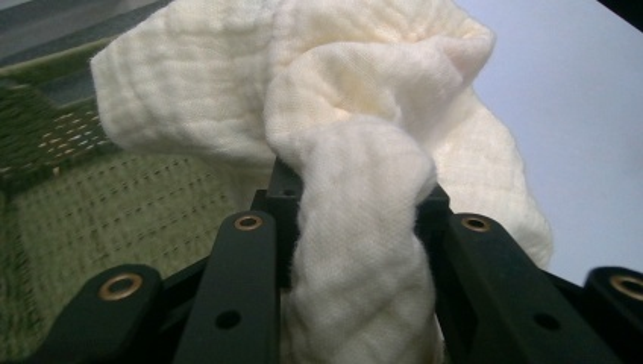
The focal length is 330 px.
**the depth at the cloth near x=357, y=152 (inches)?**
3.2 inches

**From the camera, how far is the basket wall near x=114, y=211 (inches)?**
12.2 inches

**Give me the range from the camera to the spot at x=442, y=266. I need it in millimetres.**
81 millimetres

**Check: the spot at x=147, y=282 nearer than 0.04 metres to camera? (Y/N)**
N

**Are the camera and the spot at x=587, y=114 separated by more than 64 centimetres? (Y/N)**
N

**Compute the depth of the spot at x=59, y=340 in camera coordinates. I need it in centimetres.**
4.9 centimetres

